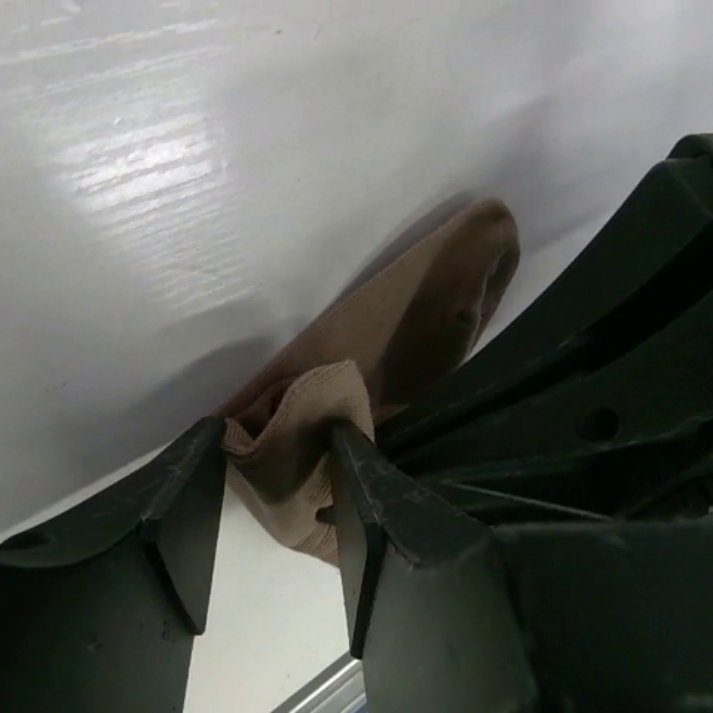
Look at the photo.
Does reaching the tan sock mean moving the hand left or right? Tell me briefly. From what I can see, right.
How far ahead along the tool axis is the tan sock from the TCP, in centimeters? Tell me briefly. Approx. 3.5 cm.
